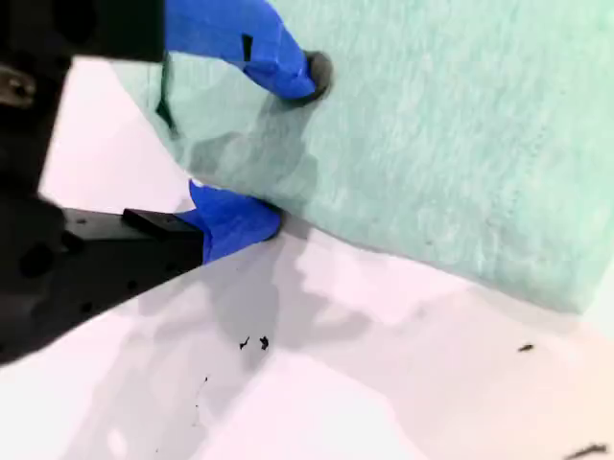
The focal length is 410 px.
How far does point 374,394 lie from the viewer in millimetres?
121

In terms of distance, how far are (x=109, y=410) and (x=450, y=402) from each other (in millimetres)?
131

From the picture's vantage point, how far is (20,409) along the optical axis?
0.19m

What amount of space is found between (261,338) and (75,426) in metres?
0.10

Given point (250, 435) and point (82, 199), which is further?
point (82, 199)

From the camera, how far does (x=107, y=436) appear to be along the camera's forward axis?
6.38 inches

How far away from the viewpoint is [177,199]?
169 millimetres

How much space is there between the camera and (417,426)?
0.376 ft

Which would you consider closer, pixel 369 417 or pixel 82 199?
pixel 369 417

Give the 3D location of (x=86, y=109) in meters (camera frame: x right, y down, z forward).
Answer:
(-0.116, -0.059, 0.203)

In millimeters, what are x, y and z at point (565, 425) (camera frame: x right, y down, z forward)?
(56, 54, 101)

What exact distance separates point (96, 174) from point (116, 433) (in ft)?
0.39

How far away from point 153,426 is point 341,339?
0.272 feet

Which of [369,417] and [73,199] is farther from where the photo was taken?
[73,199]

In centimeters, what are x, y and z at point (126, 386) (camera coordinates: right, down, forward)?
(-7.8, 7.0, 16.3)

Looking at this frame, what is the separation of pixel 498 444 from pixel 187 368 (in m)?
0.10

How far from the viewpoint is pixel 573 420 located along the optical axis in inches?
3.95

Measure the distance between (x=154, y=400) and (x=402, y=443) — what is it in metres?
0.09

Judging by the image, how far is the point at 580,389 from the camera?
3.97 inches

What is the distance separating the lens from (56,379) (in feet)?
0.59

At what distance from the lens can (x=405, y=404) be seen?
117mm
